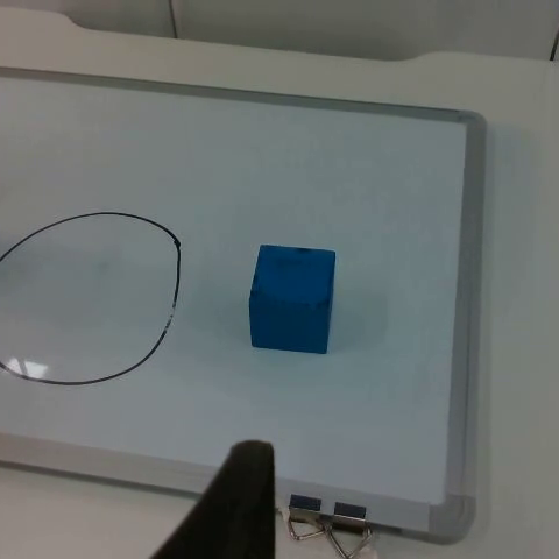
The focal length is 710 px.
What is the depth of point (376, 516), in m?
0.393
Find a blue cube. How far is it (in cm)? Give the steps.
Position in the image: (292, 297)
Edge pixels: (286, 349), (296, 247)
Size in the image = √((296 − 286)² + (349 − 247)²) = 102 px
Real size ≈ 6.8 cm
Distance = focal length × real size / size in the image = 710 × 6.8 / 102 = 47.3 cm
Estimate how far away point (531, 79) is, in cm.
68.9
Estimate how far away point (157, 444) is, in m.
0.429
